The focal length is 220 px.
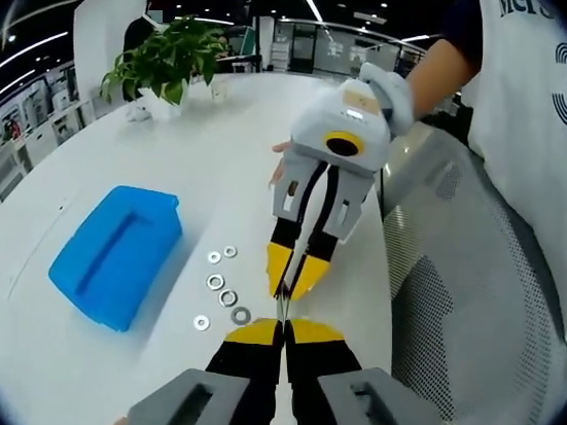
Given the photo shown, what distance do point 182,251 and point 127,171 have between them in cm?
27.6

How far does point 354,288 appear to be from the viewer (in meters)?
0.221

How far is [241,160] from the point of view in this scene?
401 mm

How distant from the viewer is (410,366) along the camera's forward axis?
0.158 metres

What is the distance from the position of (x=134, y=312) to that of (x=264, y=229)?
18.9cm

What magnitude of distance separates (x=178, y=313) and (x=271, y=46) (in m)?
7.033

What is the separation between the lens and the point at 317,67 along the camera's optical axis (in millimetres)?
5236

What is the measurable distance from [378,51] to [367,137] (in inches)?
262.32

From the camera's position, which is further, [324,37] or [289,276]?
[324,37]

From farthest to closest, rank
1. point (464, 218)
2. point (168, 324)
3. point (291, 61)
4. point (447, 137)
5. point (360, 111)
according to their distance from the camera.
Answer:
point (291, 61) → point (447, 137) → point (464, 218) → point (168, 324) → point (360, 111)

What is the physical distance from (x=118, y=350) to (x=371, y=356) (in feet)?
0.834

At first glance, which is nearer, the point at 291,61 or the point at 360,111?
the point at 360,111

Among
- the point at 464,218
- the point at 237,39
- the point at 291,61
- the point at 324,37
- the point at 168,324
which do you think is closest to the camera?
the point at 168,324

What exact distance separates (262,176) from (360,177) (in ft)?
0.706

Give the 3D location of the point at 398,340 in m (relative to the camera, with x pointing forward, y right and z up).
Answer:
(0.204, 0.142, -0.154)

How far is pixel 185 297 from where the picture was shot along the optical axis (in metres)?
0.197

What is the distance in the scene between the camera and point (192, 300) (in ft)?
0.642

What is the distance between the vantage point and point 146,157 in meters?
0.404

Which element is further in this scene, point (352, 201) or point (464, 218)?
point (464, 218)

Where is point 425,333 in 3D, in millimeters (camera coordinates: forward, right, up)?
(178, 163, -136)

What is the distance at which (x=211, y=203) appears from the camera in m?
0.307

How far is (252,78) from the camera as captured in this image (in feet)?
4.018

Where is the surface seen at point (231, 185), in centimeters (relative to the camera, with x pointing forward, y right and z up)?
(34.0, -8.4, 4.3)
